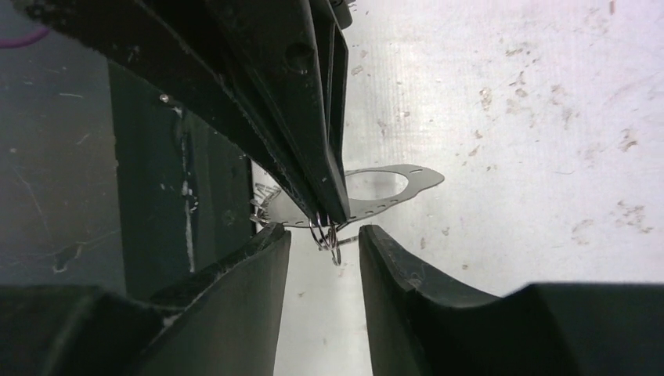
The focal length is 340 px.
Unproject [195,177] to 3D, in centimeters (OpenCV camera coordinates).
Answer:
(-13.1, -1.0, 33.2)

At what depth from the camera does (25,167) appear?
1.128ft

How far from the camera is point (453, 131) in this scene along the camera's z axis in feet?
1.04

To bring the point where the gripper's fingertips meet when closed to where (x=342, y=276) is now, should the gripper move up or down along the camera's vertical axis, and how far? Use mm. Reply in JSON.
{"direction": "down", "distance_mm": 66}

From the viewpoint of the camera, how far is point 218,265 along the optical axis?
96mm

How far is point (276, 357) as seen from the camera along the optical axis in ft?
1.07

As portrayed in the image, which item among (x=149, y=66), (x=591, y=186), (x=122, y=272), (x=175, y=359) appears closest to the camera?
(x=175, y=359)

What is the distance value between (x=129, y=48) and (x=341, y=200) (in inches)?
3.39

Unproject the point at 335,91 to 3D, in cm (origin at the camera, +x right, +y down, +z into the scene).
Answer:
(0.3, -4.2, 14.7)

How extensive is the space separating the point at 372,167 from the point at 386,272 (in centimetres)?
24.0

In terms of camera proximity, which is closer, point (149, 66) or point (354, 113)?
point (149, 66)

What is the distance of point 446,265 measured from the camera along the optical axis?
31.8 centimetres

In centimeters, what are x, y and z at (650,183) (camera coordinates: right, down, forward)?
(29.2, -0.3, 30.6)

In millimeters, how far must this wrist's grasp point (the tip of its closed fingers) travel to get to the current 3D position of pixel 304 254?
184

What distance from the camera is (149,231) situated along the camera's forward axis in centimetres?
33.5

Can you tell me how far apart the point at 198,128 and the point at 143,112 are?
5.8cm

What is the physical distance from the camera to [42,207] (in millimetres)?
343

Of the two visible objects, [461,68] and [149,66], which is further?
[461,68]

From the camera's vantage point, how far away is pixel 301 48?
8.7 cm

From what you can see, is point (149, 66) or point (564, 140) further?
point (564, 140)

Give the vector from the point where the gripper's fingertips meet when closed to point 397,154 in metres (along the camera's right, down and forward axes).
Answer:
(0.067, -0.049, 0.171)

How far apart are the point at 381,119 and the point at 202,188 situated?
0.19 metres

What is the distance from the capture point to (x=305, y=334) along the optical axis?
1.069 ft

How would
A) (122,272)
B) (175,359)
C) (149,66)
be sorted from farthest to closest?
(122,272) → (149,66) → (175,359)

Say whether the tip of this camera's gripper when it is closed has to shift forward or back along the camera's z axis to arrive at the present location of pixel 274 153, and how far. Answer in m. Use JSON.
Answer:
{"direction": "back", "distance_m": 0.035}

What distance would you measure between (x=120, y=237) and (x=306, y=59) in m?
0.33

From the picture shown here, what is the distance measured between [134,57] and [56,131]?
348mm
